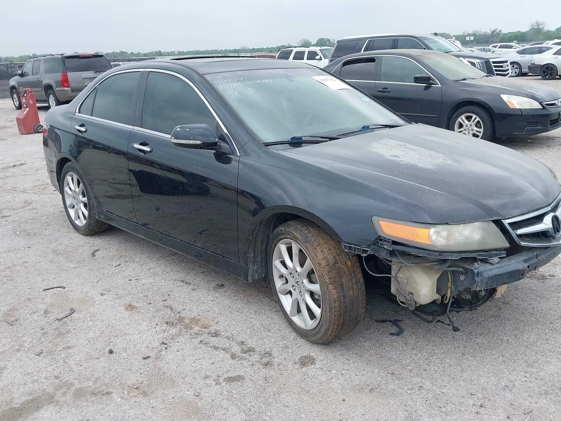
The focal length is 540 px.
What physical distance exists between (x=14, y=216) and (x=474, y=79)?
7.32 m

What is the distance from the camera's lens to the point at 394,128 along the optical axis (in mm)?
4201

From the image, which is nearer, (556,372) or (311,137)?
(556,372)

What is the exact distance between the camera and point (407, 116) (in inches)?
367

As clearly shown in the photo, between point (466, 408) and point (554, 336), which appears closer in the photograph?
point (466, 408)

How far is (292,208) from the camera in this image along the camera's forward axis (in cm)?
318

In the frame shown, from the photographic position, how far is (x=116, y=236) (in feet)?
18.0

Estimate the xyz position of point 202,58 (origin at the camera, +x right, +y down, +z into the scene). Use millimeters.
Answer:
(-656, -1287, 4599)

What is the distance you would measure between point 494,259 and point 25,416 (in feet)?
8.37

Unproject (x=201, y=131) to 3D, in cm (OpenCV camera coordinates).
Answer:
(-51, -51, 355)

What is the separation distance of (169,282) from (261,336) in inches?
46.3

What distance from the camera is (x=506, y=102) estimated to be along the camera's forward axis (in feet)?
27.6

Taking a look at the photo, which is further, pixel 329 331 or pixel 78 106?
pixel 78 106

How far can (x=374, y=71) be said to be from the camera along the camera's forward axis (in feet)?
31.9

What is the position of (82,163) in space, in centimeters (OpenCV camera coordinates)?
(-183, -44, 505)

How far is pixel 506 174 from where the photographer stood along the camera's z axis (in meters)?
3.30

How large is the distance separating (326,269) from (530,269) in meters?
1.09

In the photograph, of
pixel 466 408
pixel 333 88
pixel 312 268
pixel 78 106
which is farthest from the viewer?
pixel 78 106

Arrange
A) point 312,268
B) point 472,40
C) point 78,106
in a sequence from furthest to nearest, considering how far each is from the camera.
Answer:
point 472,40
point 78,106
point 312,268

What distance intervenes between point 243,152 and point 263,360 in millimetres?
1314

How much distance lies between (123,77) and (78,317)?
2.14 meters

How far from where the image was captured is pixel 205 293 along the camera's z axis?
4.13m

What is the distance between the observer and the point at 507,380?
289 centimetres
